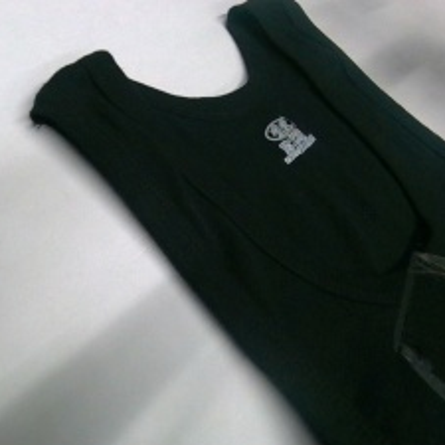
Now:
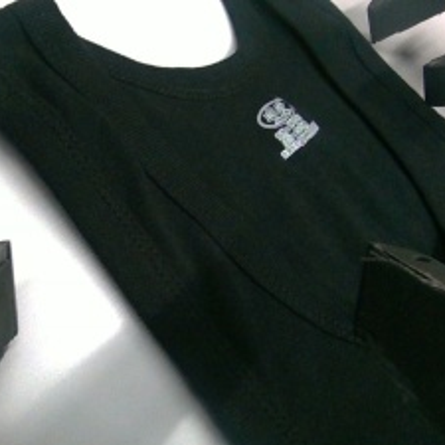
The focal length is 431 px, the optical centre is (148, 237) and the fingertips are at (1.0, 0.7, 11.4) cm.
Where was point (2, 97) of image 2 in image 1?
[80, 126]
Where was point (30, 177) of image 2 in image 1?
[99, 180]
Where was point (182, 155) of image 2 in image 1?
[208, 162]
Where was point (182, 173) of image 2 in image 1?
[208, 175]
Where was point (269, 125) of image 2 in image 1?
[275, 138]
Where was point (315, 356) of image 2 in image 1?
[310, 305]
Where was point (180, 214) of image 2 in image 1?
[208, 204]
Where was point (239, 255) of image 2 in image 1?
[252, 233]
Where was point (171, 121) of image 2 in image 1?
[198, 138]
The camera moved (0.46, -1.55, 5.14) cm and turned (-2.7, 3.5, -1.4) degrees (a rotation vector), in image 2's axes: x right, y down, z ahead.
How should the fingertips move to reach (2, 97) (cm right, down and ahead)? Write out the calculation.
Same point in image 1: (80, 126)
Lens distortion: small
Without the rotation = (80, 126) rotated by (2.7, -3.5, 1.4) degrees = (55, 101)
Parallax in x = 55 - 2 = 53 px
Pixels from centre = 55 - 148 = -93 px
Depth = (focal length · move right - pixels from centre · move ahead) / parallax = (431 · 0.46 - (-93) · 5.14) / 53 = (198.26 - (-478.02)) / 53 = 676.28 / 53 = 12.8 cm
Right of the camera = (x - centre x) · depth / focal length = (2 - 148) · 12.8 / 431 = -4.3 cm
Down from the camera = (y - centre y) · depth / focal length = (97 - 237) · 12.8 / 431 = -4.2 cm
Offset = (right, down, depth) - fingertips = (-4.3, -4.2, 12.8) - (1.0, 0.7, 11.4) = (-5.3, -4.9, 1.4) cm
Between the fingers? no
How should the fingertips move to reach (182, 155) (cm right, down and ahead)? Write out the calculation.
Same point in image 1: (208, 162)
Lens distortion: small
Without the rotation = (208, 162) rotated by (2.7, -3.5, 1.4) degrees = (184, 143)
Parallax in y = 143 - 155 = -12 px
Pixels from centre = 143 - 237 = -94 px
Depth = (focal length · move down - pixels from centre · move ahead) / parallax = (431 · (-1.55) - (-94) · 5.14) / (-12) = (-668.05 - (-483.16)) / (-12) = -184.89 / (-12) = 15.4 cm
Right of the camera = (x - centre x) · depth / focal length = (182 - 148) · 15.4 / 431 = 1.2 cm
Down from the camera = (y - centre y) · depth / focal length = (155 - 237) · 15.4 / 431 = -2.9 cm
Offset = (right, down, depth) - fingertips = (1.2, -2.9, 15.4) - (1.0, 0.7, 11.4) = (0.2, -3.6, 4.0) cm
Between the fingers? no
